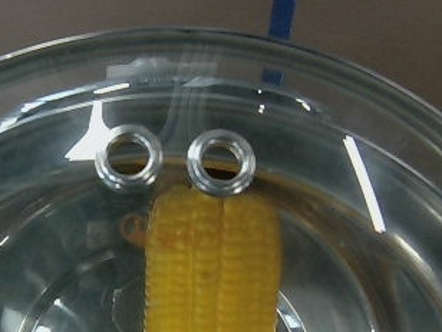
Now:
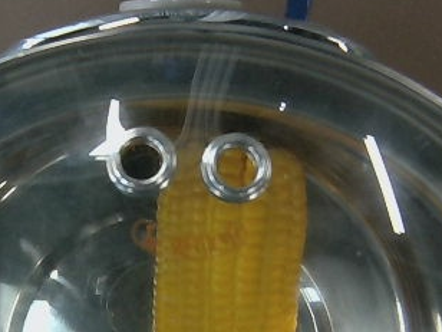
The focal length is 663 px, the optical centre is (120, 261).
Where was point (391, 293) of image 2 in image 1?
[366, 322]
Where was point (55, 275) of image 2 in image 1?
[58, 302]
